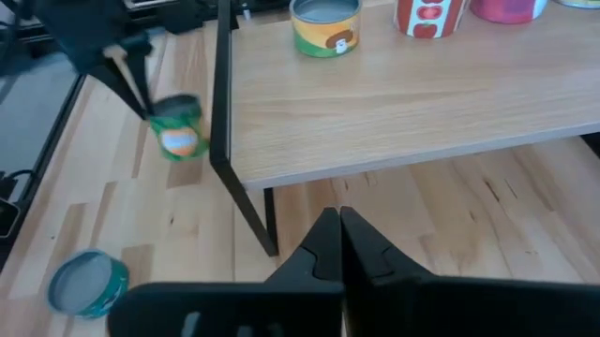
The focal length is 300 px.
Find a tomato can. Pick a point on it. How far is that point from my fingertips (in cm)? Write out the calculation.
Where the fingertips would meet: at (330, 221), depth ≈ 10.9 cm
Tomato can: at (426, 18), depth ≈ 26.9 cm
Ahead = object depth − fingertip depth = 26.9 − 10.9 = 16.0 cm
Right of the fingertips ≈ 10.1 cm
Down from the fingertips ≈ -15.5 cm
Distance = √(ahead² + right² + down²) = √(16.0² + 10.1² + (-15.5)²) = 24.5 cm
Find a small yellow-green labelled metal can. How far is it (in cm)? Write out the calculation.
Location: (325, 22)
Edges: (293, 29), (358, 29)
Apparent size = 358 − 293 = 65 px
True size ≈ 5.8 cm
Depth = focal length × true size ÷ apparent size = 300 × 5.8 ÷ 65 = 26.8 cm
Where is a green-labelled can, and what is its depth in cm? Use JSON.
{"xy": [88, 285], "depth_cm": 30.3}
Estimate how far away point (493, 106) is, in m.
0.24
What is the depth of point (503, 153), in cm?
37.9
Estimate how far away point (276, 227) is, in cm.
34.9
